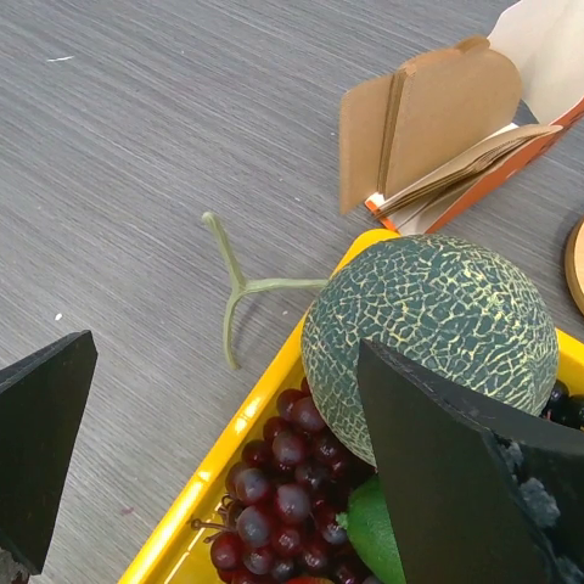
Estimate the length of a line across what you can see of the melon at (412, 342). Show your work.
Physical size ≈ 11.0 cm
Edges: (307, 375), (544, 303)
Size in pixels = √((544 − 307)² + (375 − 303)²) = 248 px
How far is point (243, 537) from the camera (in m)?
0.247
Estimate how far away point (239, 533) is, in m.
0.251
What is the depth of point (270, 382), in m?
0.275
